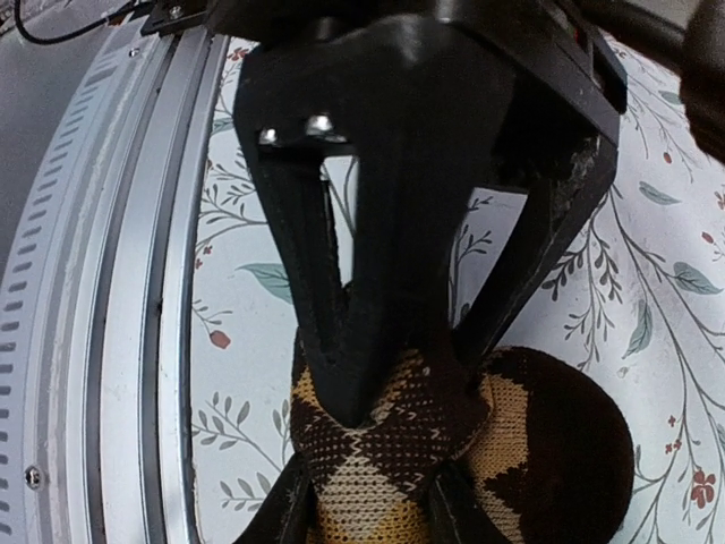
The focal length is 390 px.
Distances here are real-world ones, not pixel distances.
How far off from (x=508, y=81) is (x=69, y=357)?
7.04 inches

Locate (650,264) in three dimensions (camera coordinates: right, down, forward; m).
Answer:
(0.121, -0.002, 0.132)

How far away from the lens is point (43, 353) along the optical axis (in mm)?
129

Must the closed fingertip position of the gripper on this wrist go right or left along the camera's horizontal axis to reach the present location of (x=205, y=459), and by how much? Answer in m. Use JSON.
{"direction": "left", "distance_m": 0.055}

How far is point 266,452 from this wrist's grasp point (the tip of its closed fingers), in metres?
0.04

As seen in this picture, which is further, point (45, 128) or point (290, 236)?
point (45, 128)

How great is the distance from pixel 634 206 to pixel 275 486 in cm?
17.6

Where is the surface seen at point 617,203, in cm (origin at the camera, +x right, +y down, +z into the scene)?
(11.4, -2.9, 14.6)

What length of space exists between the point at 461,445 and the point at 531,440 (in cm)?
2.7

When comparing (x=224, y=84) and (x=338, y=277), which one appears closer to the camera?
(x=338, y=277)

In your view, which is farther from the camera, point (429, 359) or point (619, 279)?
point (619, 279)

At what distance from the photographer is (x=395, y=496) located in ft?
0.22

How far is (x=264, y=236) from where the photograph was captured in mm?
148

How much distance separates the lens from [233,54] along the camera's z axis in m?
0.21

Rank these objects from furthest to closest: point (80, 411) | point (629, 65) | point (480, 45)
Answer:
point (629, 65) > point (80, 411) > point (480, 45)

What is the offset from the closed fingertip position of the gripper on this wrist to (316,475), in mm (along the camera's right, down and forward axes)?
(-12, -8, -19)

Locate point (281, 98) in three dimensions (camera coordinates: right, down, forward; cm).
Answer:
(-1.5, -3.1, 6.4)

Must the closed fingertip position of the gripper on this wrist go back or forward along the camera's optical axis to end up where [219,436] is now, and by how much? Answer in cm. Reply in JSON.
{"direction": "forward", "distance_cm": 2.3}

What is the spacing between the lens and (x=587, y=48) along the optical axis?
66 mm

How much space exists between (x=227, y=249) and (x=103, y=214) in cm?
7.8

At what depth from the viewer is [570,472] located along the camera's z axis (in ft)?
0.29

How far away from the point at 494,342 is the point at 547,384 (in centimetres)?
2.7

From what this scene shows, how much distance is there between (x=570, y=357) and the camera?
120mm

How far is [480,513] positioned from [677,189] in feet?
0.60

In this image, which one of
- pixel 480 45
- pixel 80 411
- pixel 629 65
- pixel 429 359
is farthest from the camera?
pixel 629 65

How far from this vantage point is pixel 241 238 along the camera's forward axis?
0.488 ft

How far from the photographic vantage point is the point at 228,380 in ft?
0.41
